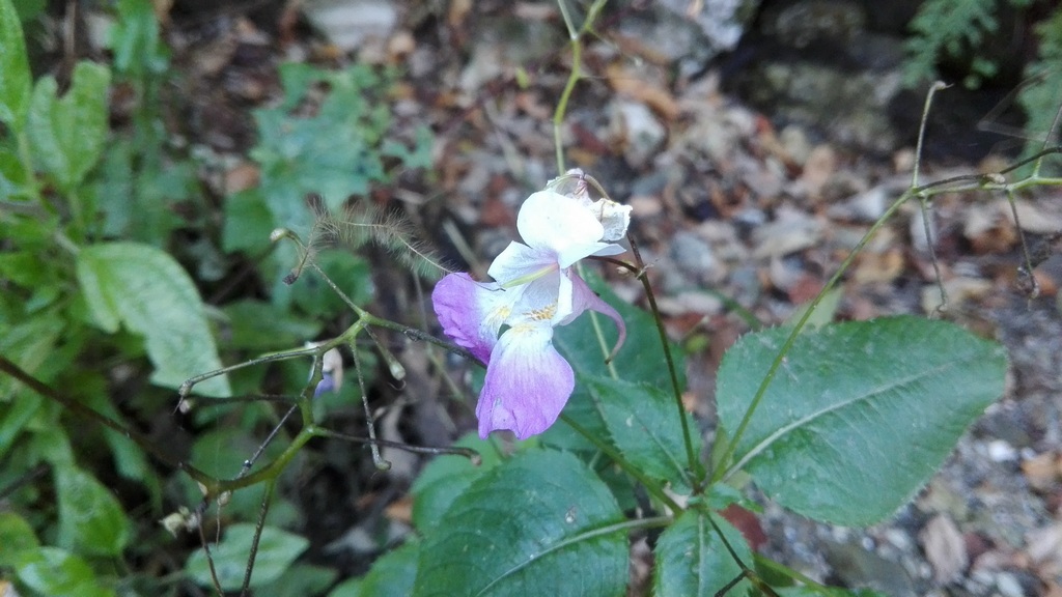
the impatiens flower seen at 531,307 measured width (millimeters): 24
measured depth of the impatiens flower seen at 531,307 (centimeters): 11
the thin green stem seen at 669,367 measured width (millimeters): 1
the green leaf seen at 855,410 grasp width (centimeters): 3
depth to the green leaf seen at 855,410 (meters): 0.12
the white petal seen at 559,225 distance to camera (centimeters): 10
